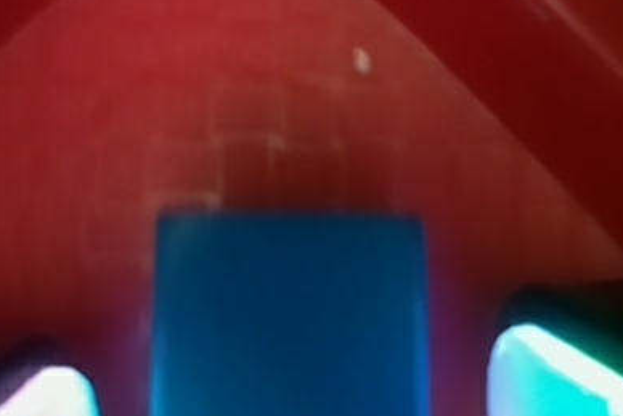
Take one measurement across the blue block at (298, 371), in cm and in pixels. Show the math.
Actual size: about 2.7 cm
Endpoints: (153, 371), (427, 371)
Size in pixels = 427 - 153 = 274 px
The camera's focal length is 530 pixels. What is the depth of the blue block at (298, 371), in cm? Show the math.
Distance from the camera = focal length * actual size / size in pixels = 530 * 2.7 / 274 = 5.2 cm
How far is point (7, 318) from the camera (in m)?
0.067
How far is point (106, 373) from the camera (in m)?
0.067
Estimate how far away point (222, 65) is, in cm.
7.2
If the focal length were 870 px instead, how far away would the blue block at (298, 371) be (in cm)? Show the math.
Distance from the camera = focal length * actual size / size in pixels = 870 * 2.7 / 274 = 8.6 cm
